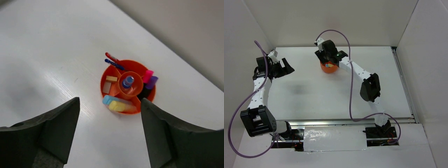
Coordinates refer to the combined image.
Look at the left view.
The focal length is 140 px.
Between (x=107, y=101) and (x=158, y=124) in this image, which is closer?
(x=158, y=124)

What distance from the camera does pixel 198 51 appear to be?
46.4 centimetres

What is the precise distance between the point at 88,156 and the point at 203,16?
50.2 centimetres

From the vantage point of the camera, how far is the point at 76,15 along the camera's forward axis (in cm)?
51.0

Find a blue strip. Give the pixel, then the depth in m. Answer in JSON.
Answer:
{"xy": [108, 100], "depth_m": 0.321}

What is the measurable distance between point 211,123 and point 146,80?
11.84 inches

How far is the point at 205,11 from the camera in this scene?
0.351m

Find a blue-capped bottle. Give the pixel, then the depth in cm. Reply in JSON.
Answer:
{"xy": [128, 81], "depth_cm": 30.2}

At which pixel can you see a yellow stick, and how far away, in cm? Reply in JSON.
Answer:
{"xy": [117, 106], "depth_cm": 32.0}

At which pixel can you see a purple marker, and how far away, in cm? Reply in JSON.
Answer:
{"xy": [152, 81], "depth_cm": 35.8}

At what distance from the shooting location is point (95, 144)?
40.5cm

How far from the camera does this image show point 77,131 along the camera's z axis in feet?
1.340

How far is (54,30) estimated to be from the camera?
48.3cm

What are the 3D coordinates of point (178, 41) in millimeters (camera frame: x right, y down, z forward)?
(229, -150, 494)

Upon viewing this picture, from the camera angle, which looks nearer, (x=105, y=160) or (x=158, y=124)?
(x=158, y=124)

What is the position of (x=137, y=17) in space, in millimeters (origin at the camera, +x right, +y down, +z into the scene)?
(88, -257, 537)

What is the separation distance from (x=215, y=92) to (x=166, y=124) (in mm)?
537

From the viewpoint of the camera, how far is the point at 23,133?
6.0 cm

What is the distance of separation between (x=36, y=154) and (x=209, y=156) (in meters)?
0.078

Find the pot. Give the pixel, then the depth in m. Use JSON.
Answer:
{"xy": [105, 81], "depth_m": 0.402}

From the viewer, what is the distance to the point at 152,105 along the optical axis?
11.6cm

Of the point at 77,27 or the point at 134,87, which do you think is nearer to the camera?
the point at 134,87

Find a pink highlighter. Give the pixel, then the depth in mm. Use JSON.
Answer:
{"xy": [148, 75], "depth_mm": 364}
